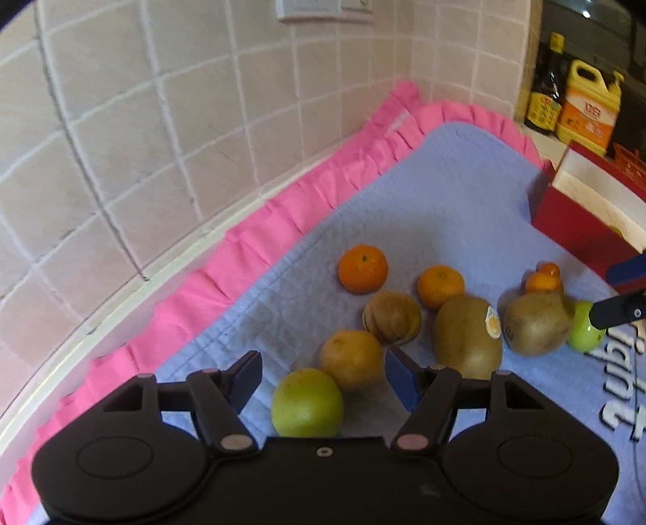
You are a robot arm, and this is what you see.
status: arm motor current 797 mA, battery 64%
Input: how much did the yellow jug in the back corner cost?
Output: i can't tell its price from a photo.
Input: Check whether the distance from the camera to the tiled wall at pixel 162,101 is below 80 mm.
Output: No
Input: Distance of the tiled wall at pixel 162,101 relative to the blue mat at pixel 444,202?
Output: 312 mm
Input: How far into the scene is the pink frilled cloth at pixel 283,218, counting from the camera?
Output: 290 mm
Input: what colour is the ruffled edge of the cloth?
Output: bright pink
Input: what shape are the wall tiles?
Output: roughly square
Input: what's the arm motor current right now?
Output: 797 mA
